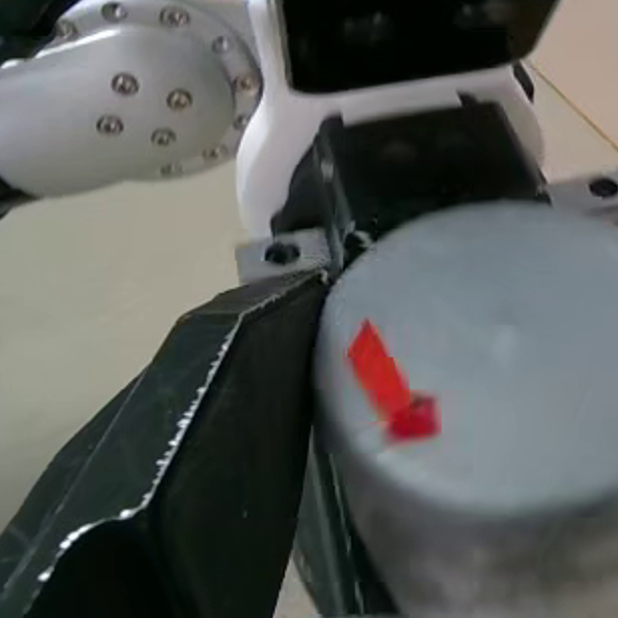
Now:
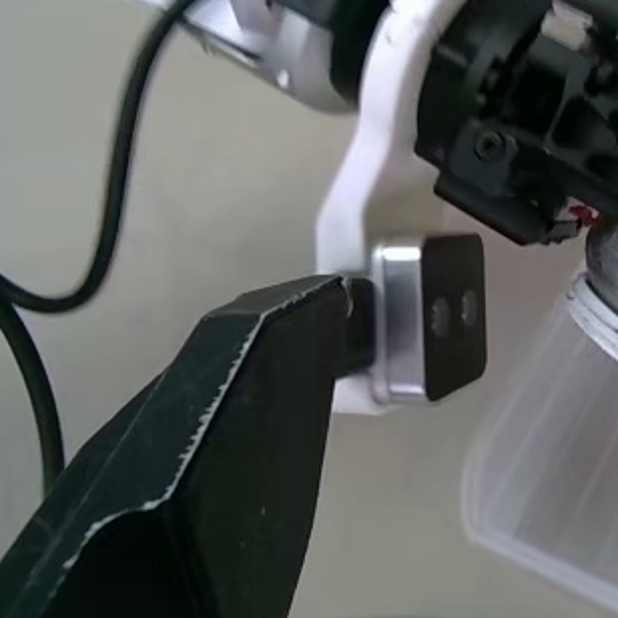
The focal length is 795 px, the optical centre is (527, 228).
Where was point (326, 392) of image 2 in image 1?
on the gripper
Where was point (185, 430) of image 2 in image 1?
on the gripper
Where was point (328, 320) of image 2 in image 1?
on the gripper
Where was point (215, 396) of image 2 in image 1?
on the gripper
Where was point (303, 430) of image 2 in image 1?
on the gripper
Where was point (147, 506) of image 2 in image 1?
on the gripper
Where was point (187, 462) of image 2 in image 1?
on the gripper
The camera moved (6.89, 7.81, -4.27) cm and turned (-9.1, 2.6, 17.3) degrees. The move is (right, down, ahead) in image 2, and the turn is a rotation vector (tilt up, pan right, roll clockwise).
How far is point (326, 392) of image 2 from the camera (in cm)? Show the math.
Same point in image 1: it moves with the camera, so can't triangulate
Estimated depth ≈ 9.2 cm
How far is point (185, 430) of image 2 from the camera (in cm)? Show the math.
Same point in image 1: it moves with the camera, so can't triangulate
Estimated depth ≈ 6.2 cm
